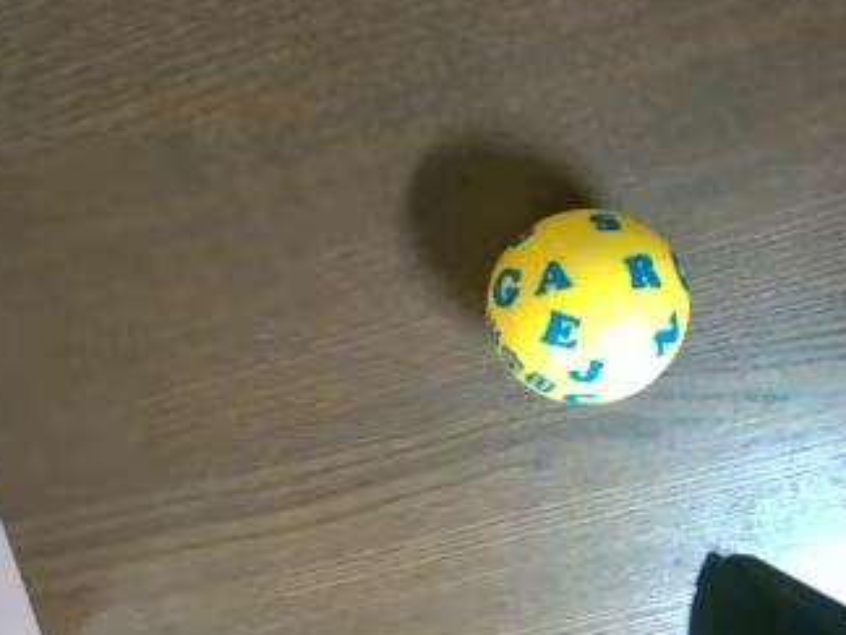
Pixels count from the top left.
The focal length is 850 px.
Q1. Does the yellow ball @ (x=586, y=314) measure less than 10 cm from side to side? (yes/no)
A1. Yes.

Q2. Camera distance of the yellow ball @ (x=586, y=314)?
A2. 26.2 cm.

